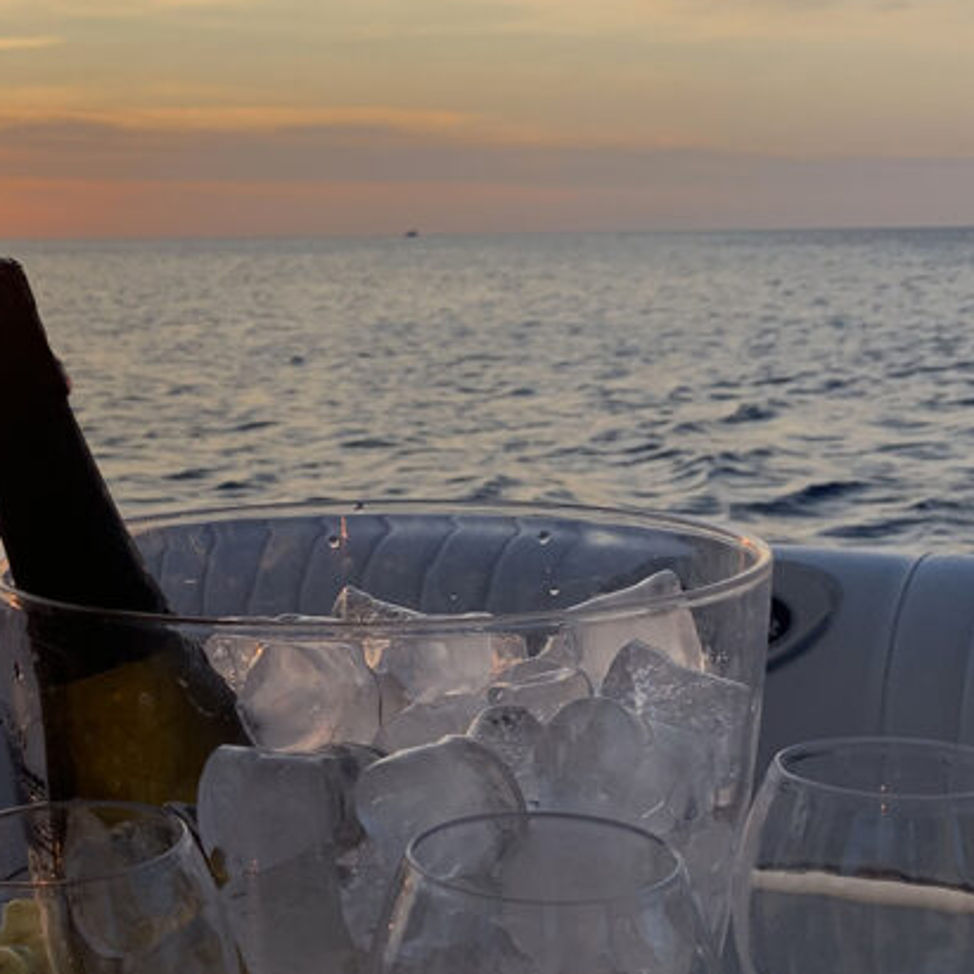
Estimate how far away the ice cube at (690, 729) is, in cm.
56.9
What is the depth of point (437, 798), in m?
0.492
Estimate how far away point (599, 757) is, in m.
0.542
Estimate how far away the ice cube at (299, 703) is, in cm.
58.1
